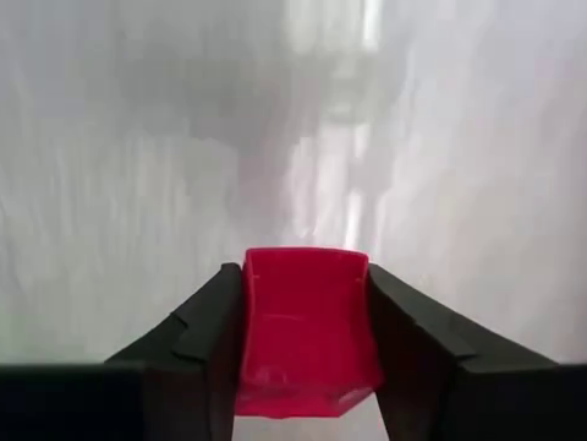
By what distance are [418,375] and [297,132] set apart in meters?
0.114

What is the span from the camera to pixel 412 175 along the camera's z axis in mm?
180

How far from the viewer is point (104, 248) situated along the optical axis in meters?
0.179

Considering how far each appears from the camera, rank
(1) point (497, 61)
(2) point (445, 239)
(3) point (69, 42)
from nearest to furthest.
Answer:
(3) point (69, 42) < (1) point (497, 61) < (2) point (445, 239)

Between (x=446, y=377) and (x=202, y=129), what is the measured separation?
12.9cm

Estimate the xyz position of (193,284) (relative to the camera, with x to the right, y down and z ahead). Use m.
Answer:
(-0.050, 0.032, 0.194)

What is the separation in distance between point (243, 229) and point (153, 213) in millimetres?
42

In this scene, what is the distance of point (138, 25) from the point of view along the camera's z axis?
138mm

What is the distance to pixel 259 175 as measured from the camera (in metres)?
0.171

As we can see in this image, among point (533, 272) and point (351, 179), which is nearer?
point (351, 179)

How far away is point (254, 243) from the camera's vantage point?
18.7cm

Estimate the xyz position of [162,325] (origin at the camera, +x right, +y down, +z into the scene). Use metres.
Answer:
(-0.023, 0.019, 0.068)

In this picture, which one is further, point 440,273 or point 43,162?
point 440,273

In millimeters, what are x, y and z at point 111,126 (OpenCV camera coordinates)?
(-73, -38, 153)

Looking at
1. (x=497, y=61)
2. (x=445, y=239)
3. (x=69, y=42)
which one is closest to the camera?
(x=69, y=42)

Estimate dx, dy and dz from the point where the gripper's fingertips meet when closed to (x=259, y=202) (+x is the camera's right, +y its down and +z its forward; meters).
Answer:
(-0.016, -0.027, 0.067)

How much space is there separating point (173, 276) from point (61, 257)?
2.09 inches

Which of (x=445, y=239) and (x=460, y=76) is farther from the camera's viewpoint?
(x=445, y=239)

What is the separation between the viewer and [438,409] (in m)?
0.065

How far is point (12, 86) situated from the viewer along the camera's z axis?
0.463 ft

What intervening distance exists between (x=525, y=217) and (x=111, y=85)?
193mm

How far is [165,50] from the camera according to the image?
14.3 cm

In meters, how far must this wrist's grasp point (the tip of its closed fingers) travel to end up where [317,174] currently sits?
0.075

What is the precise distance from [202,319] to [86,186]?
4.81 inches

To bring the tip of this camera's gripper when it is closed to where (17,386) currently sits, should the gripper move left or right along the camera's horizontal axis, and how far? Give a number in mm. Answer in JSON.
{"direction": "left", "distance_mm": 25}

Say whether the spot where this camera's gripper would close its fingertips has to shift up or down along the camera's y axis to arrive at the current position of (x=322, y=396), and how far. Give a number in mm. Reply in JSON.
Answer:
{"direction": "down", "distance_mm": 18}

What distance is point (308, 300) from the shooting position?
0.089m
